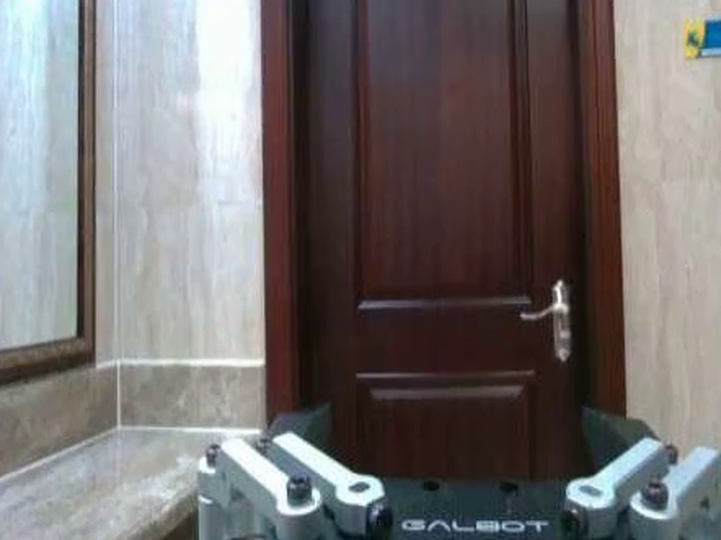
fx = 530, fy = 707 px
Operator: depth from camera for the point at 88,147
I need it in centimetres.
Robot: 130.3
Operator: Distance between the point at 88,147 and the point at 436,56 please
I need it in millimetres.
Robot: 846
